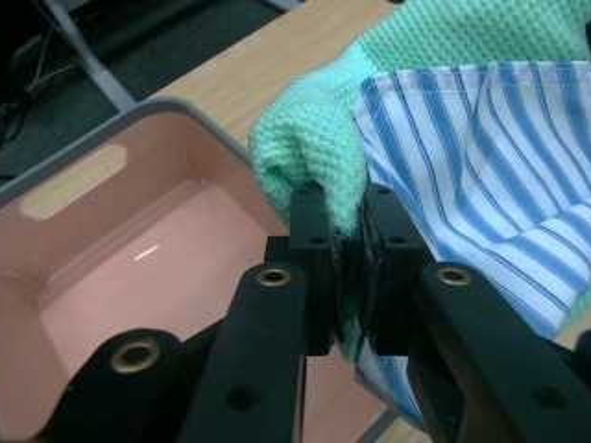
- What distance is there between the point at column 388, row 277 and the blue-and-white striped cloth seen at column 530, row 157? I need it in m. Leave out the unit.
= 0.070
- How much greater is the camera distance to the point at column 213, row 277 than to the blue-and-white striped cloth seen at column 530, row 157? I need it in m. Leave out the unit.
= 0.200
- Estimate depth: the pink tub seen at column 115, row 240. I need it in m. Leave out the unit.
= 0.344
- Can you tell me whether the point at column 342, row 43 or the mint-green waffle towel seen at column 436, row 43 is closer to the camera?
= mint-green waffle towel seen at column 436, row 43
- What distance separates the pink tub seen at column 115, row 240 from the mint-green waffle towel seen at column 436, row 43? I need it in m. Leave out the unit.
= 0.304
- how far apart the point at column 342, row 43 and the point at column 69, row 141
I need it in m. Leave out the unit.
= 1.394
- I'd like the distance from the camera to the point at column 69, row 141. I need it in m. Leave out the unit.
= 1.516
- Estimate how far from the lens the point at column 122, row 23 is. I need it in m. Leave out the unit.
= 1.830
